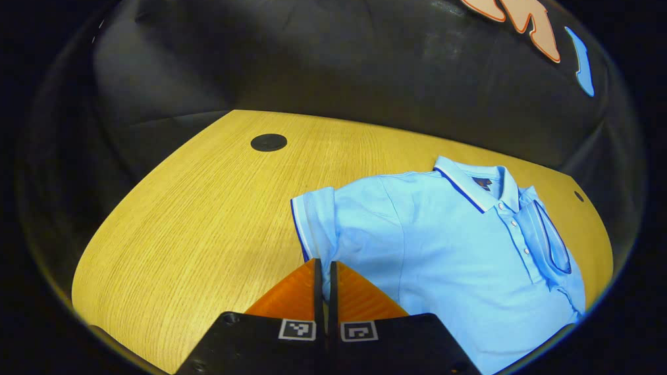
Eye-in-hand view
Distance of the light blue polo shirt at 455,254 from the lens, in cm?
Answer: Maybe 17.6 centimetres.
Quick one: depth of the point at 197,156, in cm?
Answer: The camera is 25.9 centimetres from the point at 197,156.
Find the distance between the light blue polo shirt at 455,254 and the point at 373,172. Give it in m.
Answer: Around 0.156 metres.
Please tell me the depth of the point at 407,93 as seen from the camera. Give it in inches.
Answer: Roughly 12.8 inches.
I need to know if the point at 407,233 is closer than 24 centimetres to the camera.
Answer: Yes
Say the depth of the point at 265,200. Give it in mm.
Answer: Approximately 210 millimetres.
